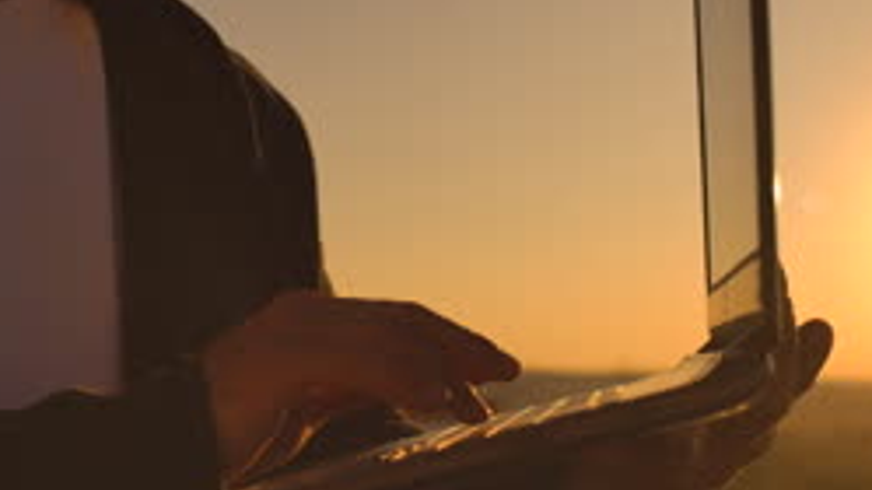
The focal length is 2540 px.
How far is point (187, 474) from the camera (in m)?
1.054
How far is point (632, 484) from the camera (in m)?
1.314
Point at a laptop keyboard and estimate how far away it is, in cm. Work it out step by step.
Pixel: (548, 411)
Edge pixels: (376, 460), (719, 362)
Size in pixels = sqrt((719 - 376)**2 + (460 - 362)**2) = 357 px
Actual size ~ 13.5 cm
Distance = focal length * actual size / size in pixels = 2540 * 13.5 / 357 = 96.1 cm
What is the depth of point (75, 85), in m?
1.418
